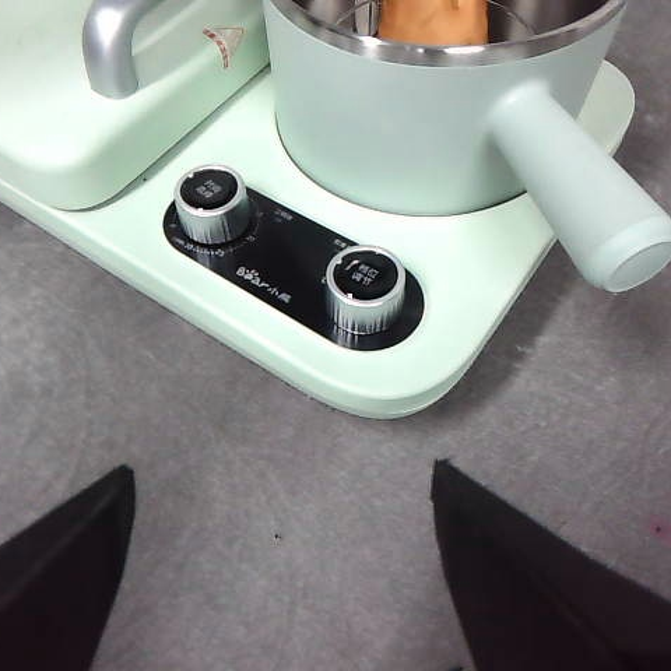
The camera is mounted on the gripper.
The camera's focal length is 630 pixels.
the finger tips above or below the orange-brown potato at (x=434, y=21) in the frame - below
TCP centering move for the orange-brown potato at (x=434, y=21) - 7.6 cm to the right / 10.3 cm up
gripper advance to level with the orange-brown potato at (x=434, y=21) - 24.9 cm
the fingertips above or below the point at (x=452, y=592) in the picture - above
